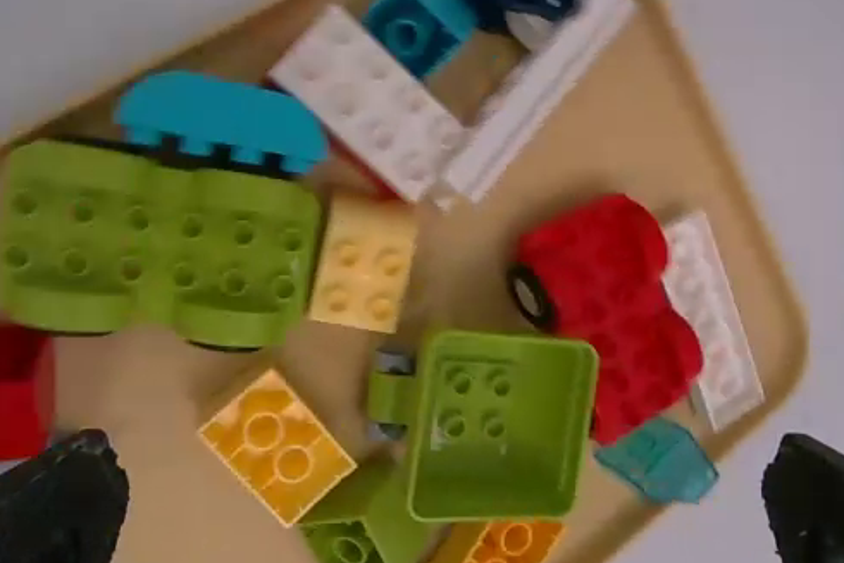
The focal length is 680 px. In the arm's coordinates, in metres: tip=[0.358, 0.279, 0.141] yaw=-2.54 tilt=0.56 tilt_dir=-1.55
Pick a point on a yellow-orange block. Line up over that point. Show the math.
Yellow-orange block: at (278, 446)
Where the gripper would land: (302, 327)
Offset right in the image ≈ -0.008 m
Offset up in the image ≈ -0.042 m
Image right, in the arm's axes = (cos(yaw), sin(yaw)) = (cos(-2.54), sin(-2.54)) = (-0.824, -0.566)
Image up, in the arm's axes = (-sin(yaw), cos(yaw)) = (0.566, -0.824)
Move = offset right × image right + offset up × image up = -0.008 × (-0.824, -0.566) + (-0.042) × (0.566, -0.824) = (-0.017, 0.039) m
Target = tip + move = (0.358, 0.279) + (-0.017, 0.039) = (0.341, 0.318) m
Length of the move = √((-0.017)² + 0.039²) = 0.043 m
Lined up to begin with (within 0.02 m)? 0.043 ≥ 0.02, so no
